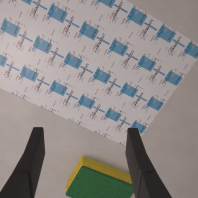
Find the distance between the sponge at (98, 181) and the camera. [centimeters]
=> It's about 43.4 centimeters away.
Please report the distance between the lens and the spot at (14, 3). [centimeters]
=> Estimated at 34.3 centimeters.
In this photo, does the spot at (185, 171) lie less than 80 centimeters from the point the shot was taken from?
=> yes
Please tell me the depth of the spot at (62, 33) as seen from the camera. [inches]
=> Around 14.3 inches.
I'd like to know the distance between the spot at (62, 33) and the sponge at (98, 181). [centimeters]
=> I get 25.8 centimeters.
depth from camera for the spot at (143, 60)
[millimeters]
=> Approximately 386 millimeters.
